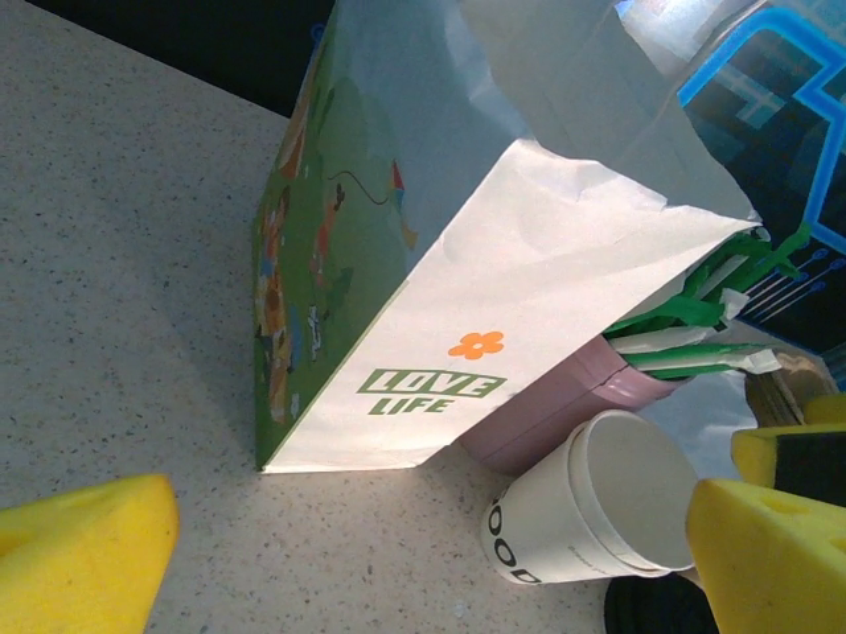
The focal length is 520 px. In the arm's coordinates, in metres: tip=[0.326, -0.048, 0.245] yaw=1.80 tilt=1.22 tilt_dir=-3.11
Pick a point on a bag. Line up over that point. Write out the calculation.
Bag: at (529, 291)
Where the gripper would land: below the image
Error right in the image ≈ 0.056 m
Error up in the image ≈ 0.098 m
Image right, in the arm's axes = (cos(yaw), sin(yaw)) = (cos(1.80), sin(1.80)) = (-0.227, 0.974)
Image up, in the arm's axes = (-sin(yaw), cos(yaw)) = (-0.974, -0.227)
Move = error right × image right + error up × image up = 0.056 × (-0.227, 0.974) + 0.098 × (-0.974, -0.227) = (-0.108, 0.032) m
Goal = tip + move = (0.326, -0.048) + (-0.108, 0.032) = (0.218, -0.016) m
Distance to move = √((-0.108)² + 0.032²) = 0.113 m
Lined up before the move (within 0.02 m)? 0.113 ≥ 0.02, so no
